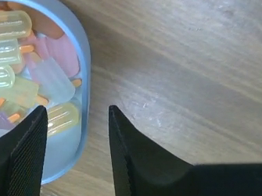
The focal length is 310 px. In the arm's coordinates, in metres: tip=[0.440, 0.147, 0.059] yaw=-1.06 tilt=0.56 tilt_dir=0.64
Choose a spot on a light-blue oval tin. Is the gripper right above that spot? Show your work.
Light-blue oval tin: at (81, 51)
Where the gripper would land: (78, 103)
Offset right in the image ≈ 0.002 m
Offset up in the image ≈ 0.028 m
Image right, in the arm's axes = (cos(yaw), sin(yaw)) = (cos(-1.06), sin(-1.06)) = (0.489, -0.872)
Image up, in the arm's axes = (-sin(yaw), cos(yaw)) = (0.872, 0.489)
Move = offset right · image right + offset up · image up = 0.002 · (0.489, -0.872) + 0.028 · (0.872, 0.489) = (0.025, 0.012) m
Goal = tip + move = (0.440, 0.147) + (0.025, 0.012) = (0.465, 0.159) m
Length of the move = √(0.025² + 0.012²) = 0.028 m
Lined up (within 0.02 m)? 0.028 ≥ 0.02, so no
